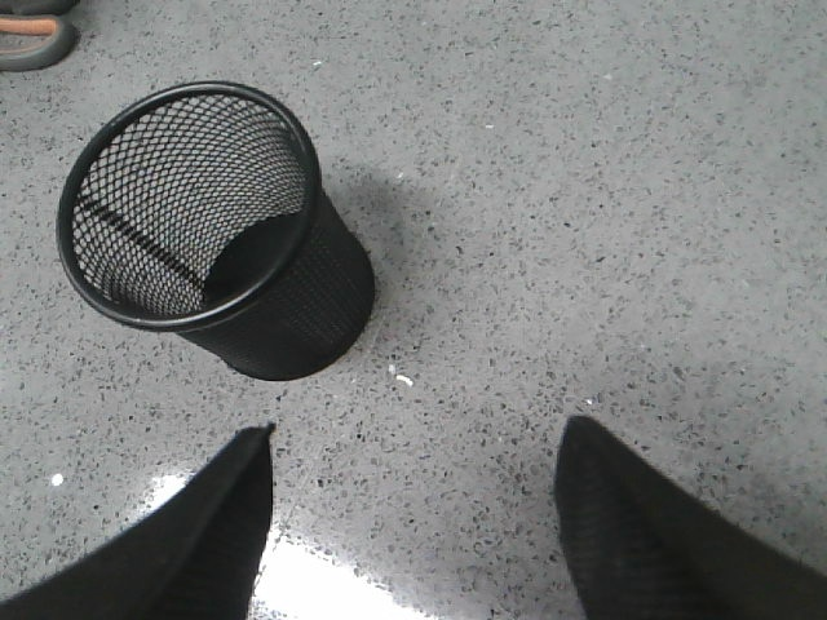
Can you see if the scissors at pixel 32,18 is left of the fingertips?

Yes.

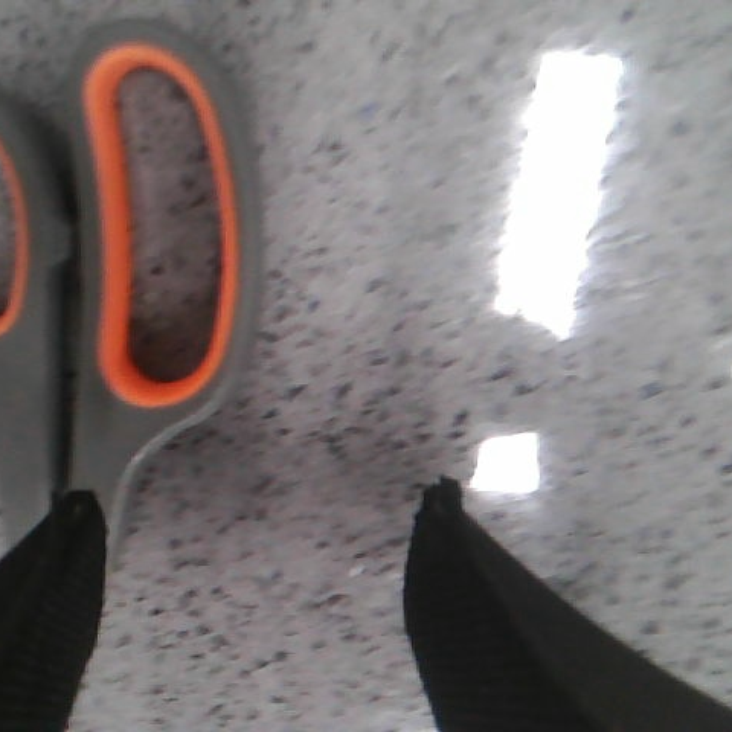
Can you see if the scissors at pixel 73,415 is left of the fingertips?

Yes.

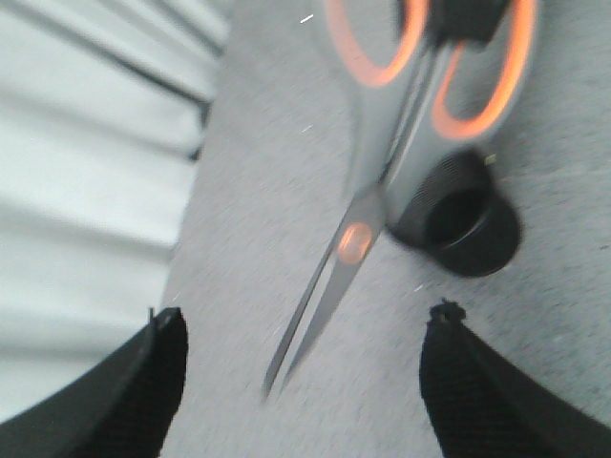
Can you see if the scissors at pixel 414,148 is left of the fingertips?

No.

